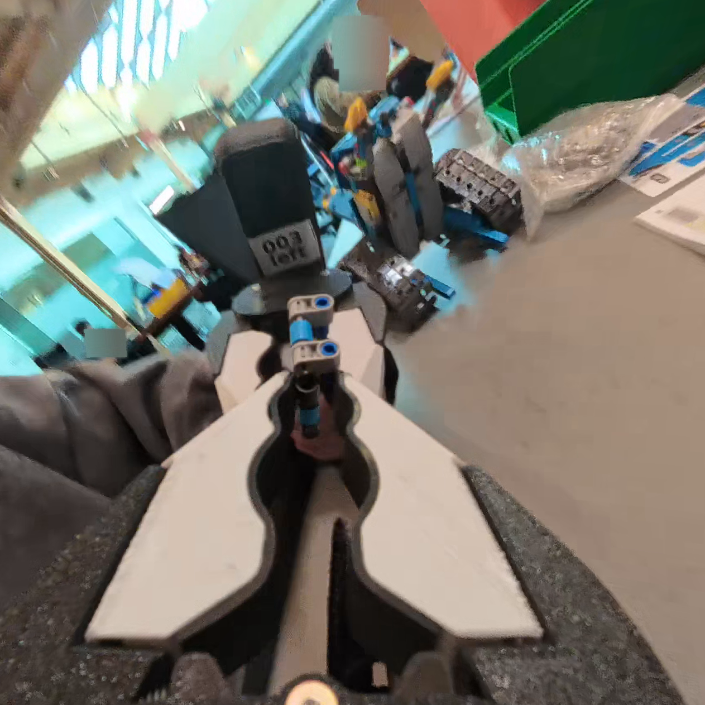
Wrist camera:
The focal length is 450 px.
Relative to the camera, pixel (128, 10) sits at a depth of 508.5 cm.
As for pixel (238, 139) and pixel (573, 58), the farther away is pixel (573, 58).
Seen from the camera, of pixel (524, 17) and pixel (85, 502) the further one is pixel (524, 17).
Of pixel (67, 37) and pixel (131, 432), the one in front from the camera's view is pixel (131, 432).
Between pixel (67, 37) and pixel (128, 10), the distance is 94.0 cm.
